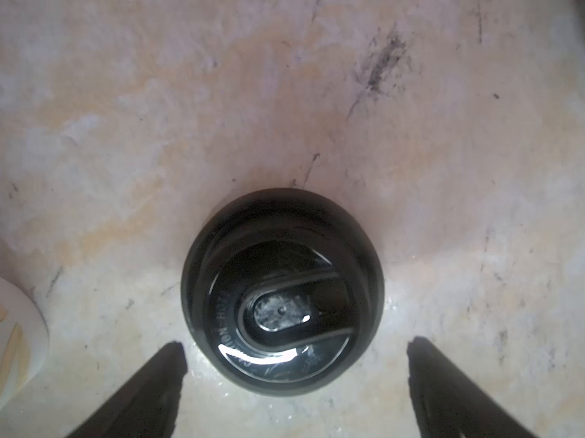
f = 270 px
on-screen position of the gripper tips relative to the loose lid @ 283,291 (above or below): below
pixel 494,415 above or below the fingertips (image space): below
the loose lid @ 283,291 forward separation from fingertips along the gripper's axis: 0.7 inches
